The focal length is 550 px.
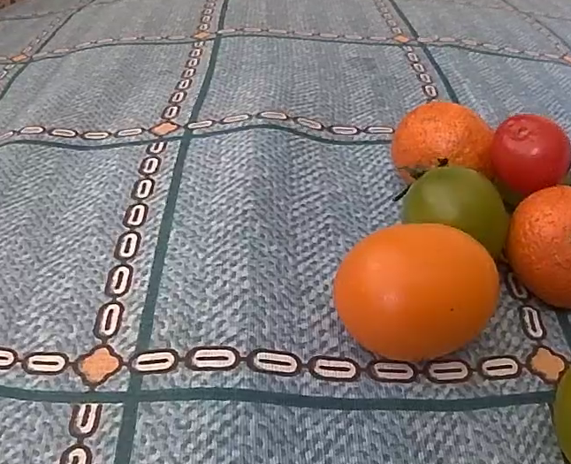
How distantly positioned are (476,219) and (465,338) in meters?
0.038

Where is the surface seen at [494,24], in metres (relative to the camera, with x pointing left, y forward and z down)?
(-0.162, 0.387, -0.172)

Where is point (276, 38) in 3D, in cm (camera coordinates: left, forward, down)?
(0.4, 33.1, -12.4)

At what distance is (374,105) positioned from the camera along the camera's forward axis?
0.263m

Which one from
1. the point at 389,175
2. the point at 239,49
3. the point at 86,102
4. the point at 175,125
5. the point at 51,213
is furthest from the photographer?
the point at 239,49

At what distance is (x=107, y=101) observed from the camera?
0.870 ft

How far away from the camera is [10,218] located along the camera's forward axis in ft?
0.621

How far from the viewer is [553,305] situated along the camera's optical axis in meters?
0.159

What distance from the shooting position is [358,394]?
13.3 cm

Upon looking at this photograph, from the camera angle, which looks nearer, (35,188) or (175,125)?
(35,188)

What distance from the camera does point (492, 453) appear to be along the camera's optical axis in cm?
11.9

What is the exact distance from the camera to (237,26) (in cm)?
34.9

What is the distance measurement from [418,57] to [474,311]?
0.230m

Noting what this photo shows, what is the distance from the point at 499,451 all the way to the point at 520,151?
93 millimetres

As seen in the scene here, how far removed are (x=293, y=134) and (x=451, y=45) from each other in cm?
17.5

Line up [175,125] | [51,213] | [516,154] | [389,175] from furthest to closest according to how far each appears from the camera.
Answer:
[175,125] → [389,175] → [51,213] → [516,154]

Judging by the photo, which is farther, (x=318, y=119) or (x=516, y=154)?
(x=318, y=119)

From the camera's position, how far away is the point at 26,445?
0.378ft

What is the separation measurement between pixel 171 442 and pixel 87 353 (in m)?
0.038

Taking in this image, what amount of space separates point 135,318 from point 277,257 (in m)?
0.047

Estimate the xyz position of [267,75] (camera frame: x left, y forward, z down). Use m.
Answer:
(0.008, 0.282, -0.084)

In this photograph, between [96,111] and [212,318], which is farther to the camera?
[96,111]

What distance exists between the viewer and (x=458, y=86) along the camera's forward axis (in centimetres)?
28.9
